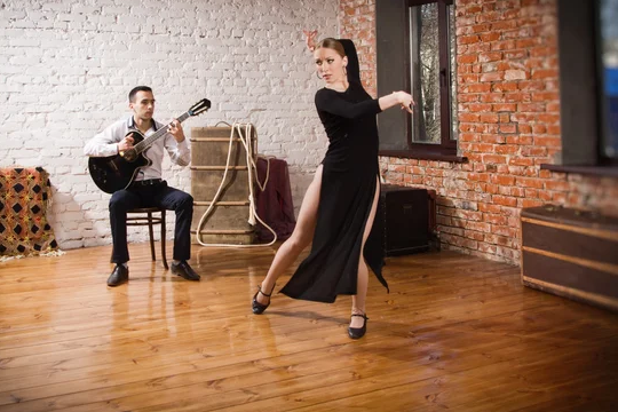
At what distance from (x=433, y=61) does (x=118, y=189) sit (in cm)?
264

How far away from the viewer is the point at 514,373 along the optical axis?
9.19 feet

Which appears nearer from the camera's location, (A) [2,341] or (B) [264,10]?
(A) [2,341]

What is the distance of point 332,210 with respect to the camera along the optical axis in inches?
124

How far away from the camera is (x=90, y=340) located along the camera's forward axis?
3.41 meters

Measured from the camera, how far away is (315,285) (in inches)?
126

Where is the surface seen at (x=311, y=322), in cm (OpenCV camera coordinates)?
(1, 58, 365)

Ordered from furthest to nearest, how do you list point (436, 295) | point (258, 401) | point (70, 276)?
point (70, 276)
point (436, 295)
point (258, 401)

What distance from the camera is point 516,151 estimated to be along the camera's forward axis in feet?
15.1

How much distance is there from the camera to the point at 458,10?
189 inches

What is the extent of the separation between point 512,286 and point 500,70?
4.14 feet

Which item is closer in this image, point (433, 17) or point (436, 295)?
point (436, 295)

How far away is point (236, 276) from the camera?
15.6ft

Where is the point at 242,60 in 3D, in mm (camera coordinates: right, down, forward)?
(-593, -1292, 6443)

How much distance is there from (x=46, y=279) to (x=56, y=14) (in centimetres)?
222

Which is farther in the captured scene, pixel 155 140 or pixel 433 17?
pixel 433 17

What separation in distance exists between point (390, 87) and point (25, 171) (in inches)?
118

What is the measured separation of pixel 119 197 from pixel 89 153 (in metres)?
0.35

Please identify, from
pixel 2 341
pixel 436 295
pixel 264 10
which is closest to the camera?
pixel 2 341

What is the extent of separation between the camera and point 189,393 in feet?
8.80

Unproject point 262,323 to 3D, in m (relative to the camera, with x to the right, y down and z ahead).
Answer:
(-0.23, 0.58, 3.64)

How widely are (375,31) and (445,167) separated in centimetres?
152

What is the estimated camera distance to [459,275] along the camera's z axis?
4.59 metres
